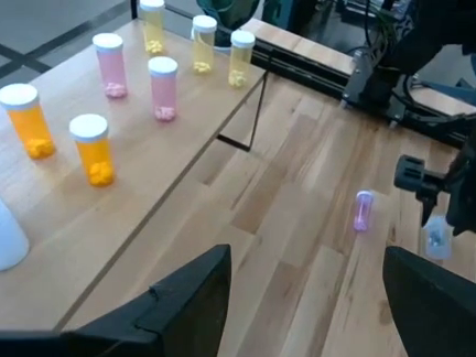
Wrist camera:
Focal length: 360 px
Input: When the yellow bottle located at (87, 126) is spotted before the white ribbed cap located at (203, 21) during a straight side-to-side glance across the photo, toward which side, right or left, is the glance moving?
Output: right
Input: To separate the yellow bottle located at (87, 126) from the white ribbed cap located at (203, 21) by inserting the gripper between them, on which side of the white ribbed cap located at (203, 21) does it enter in the image, right or left?
Output: left
Input: Would it be a mistake to say the yellow bottle located at (87, 126) is farther from the camera than the white ribbed cap located at (203, 21)?
Output: yes
Input: Plotting raw top-origin pixel (x, y) centers on a standard y-up chart, which point sits nearer the chart's top, the white ribbed cap located at (203, 21) or the yellow bottle located at (87, 126)?
Output: the yellow bottle
Input: A robot must reject the incorrect claim about distance to the camera. Which does it reject: the yellow bottle located at (87, 126) is nearer or the white ribbed cap located at (203, 21) is nearer?
Output: the white ribbed cap is nearer
